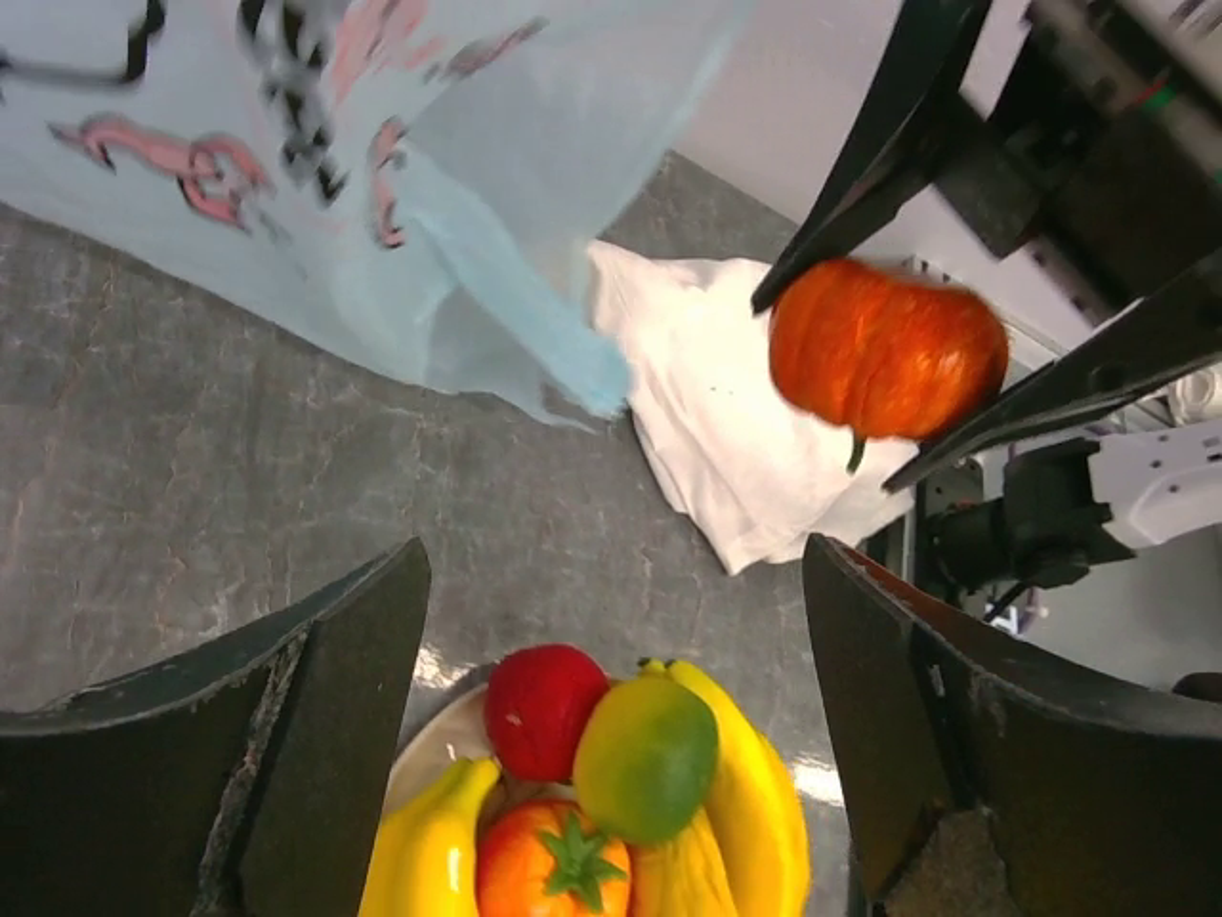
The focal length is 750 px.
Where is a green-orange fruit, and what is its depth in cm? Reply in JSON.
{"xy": [646, 753], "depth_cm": 32.2}
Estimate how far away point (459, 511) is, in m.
0.437
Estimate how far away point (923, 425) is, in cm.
23.7
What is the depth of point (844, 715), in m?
0.122
